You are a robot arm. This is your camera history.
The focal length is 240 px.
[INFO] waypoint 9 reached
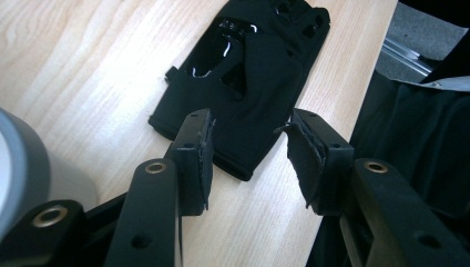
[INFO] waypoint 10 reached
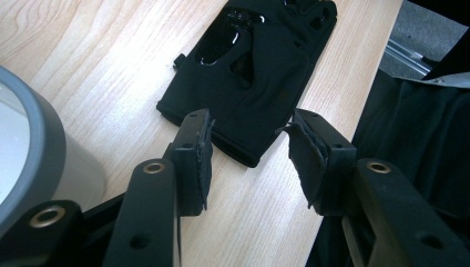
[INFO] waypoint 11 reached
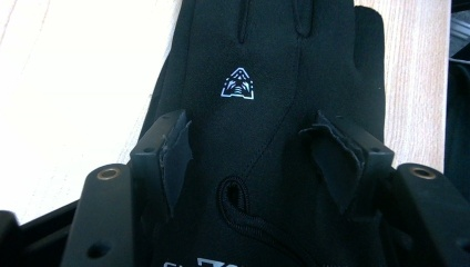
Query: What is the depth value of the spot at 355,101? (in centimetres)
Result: 11.2
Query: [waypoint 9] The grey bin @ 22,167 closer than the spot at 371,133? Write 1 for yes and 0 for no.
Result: 1
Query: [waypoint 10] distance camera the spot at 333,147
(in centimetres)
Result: 7.7
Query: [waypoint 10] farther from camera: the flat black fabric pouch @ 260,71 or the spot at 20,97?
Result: flat black fabric pouch @ 260,71
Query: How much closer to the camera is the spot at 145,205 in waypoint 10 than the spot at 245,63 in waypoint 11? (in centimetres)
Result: 4.8
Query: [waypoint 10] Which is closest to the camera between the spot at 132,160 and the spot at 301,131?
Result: spot at 301,131
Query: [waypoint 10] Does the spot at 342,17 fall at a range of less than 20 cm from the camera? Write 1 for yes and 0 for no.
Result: 0
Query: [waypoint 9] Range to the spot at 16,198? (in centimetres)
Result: 7.7
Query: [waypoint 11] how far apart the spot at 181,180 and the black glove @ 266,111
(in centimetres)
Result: 4.5
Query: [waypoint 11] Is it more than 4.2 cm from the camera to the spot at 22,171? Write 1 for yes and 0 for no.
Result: 1
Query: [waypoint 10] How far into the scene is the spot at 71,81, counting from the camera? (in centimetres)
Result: 17.8
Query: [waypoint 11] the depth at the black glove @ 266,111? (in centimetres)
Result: 10.3
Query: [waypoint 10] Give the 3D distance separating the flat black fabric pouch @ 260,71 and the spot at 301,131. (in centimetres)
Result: 10.8
